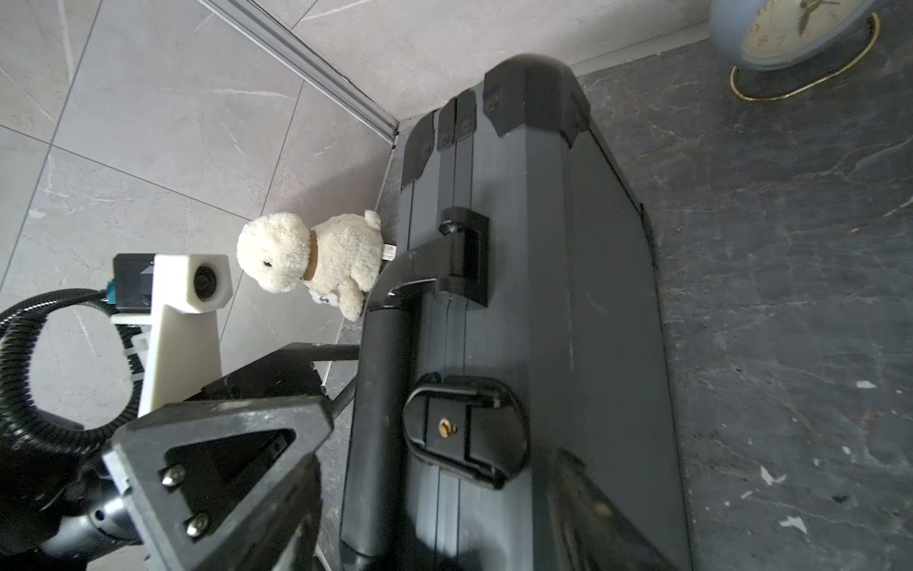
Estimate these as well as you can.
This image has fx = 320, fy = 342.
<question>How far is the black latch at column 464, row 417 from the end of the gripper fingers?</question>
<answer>approx. 1.7 cm</answer>
